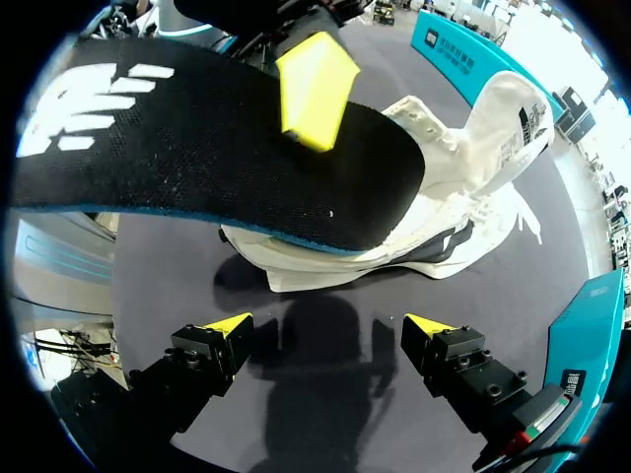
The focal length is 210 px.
### How far back from the lens is the point at (333, 299)? Use metres. Digits only.
0.178

### Depth estimate for the point at (235, 252), please. Use metres. Digits only.
0.187

### Next: the point at (312, 331) or the point at (468, 344), which is closer to the camera?
point at (468, 344)

### camera to the point at (282, 286) distance pls
Use metres. Digits only.
0.170

### Is the point at (488, 336) at a shallower depth than the point at (386, 70)? True or false?
True.

